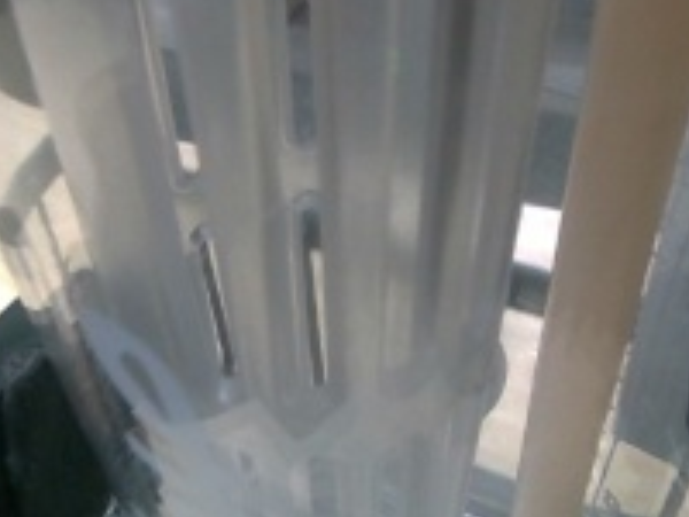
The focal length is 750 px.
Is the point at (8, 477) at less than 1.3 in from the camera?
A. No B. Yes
A. No
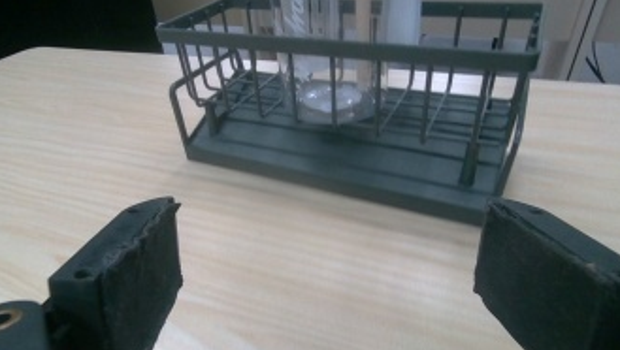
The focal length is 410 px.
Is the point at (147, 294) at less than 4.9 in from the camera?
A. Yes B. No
A. Yes
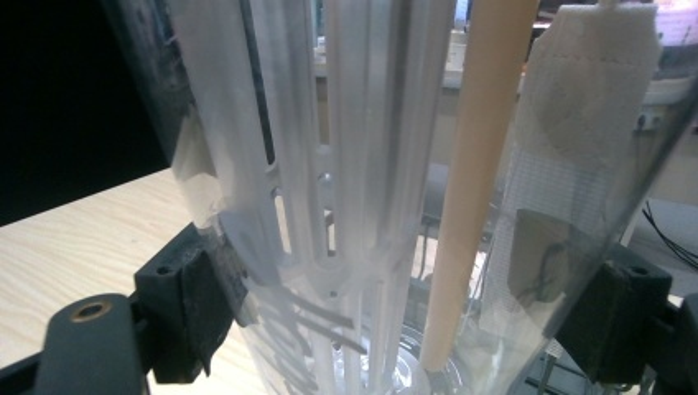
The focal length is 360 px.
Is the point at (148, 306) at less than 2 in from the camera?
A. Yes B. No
B. No
